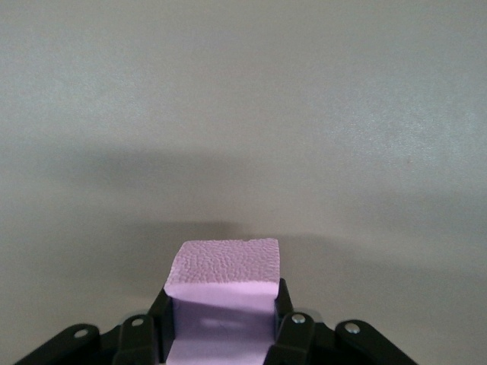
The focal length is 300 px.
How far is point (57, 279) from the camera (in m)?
0.270
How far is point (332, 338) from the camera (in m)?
0.109
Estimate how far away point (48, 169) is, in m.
0.257
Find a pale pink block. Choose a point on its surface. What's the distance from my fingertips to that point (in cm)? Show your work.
Where the fingertips would meet: pixel (225, 290), depth ~ 16.4 cm
Pale pink block: pixel (222, 284), depth ~ 13.4 cm
Forward = object depth - fingertip depth = 13.4 - 16.4 = -3.0 cm
Right of the fingertips ~ 0.0 cm
Down from the fingertips ~ -1.4 cm
Total distance = sqrt(forward**2 + right**2 + down**2) = sqrt((-3.0)**2 + 0.0**2 + (-1.4)**2) = 3.3 cm
